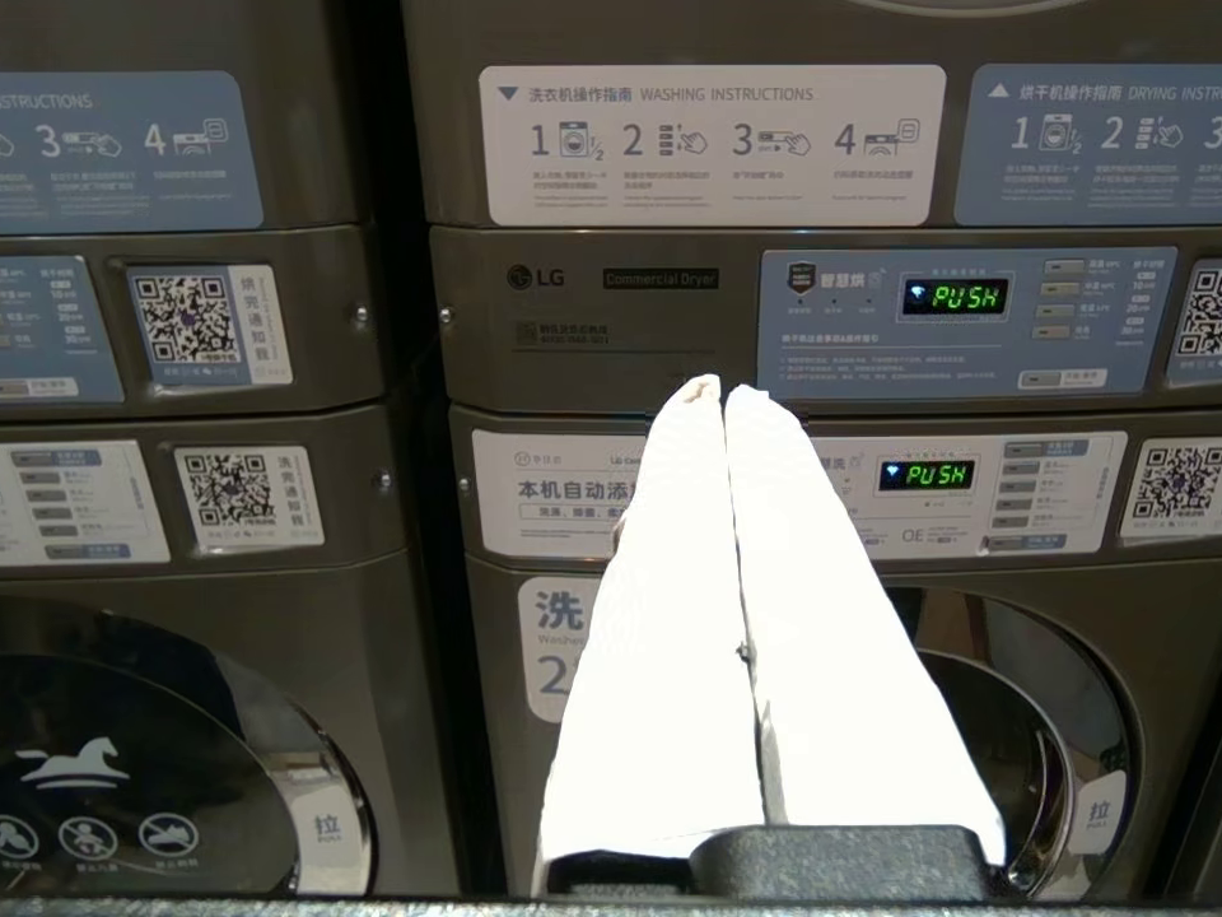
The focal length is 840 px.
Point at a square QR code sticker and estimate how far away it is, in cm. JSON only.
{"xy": [246, 485], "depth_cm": 63.1}
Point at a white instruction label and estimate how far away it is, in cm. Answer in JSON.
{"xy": [676, 144], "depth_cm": 52.0}
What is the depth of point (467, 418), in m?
0.62
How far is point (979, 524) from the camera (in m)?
0.64
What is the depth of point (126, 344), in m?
0.58
